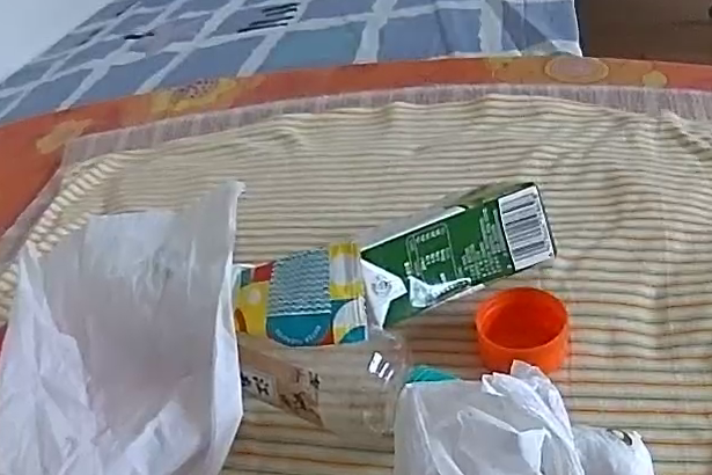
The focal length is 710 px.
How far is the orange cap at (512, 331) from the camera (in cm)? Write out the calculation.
Physical size ≈ 4.9 cm
Endpoints: (475, 331), (570, 331)
Size in pixels = 570 - 475 = 95 px
Depth = focal length × physical size / size in pixels = 710 × 4.9 / 95 = 36.6 cm
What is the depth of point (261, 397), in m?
0.34
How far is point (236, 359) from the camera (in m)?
0.32
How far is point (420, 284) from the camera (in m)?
0.35
